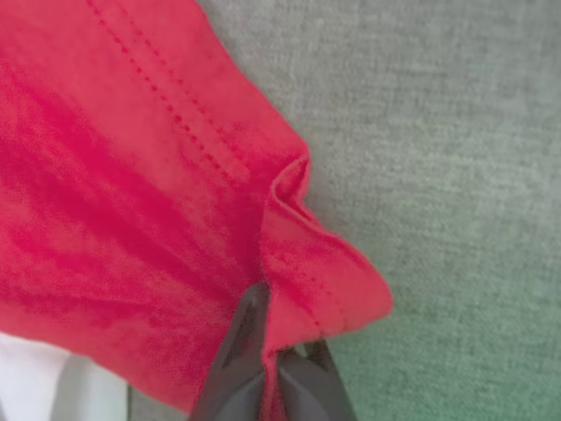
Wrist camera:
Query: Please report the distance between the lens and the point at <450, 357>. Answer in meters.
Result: 0.095 m.
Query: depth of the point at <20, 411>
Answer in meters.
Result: 0.097 m.
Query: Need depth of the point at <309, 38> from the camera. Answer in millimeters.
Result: 99 mm.
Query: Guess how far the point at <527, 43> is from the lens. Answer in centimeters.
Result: 9.4 cm.
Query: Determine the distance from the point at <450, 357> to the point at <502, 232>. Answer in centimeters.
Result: 2.7 cm.
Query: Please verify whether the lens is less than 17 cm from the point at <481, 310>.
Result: Yes.
